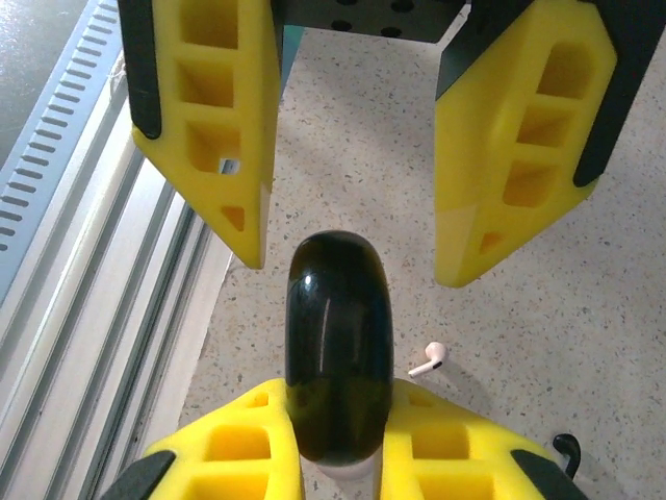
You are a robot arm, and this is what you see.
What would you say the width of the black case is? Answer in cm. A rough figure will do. Approximately 2 cm.
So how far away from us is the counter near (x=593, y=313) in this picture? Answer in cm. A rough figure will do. It's roughly 33 cm from the lens.
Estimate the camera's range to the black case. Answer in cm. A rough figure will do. It's about 7 cm away.
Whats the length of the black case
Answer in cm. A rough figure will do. It comes to about 4 cm.
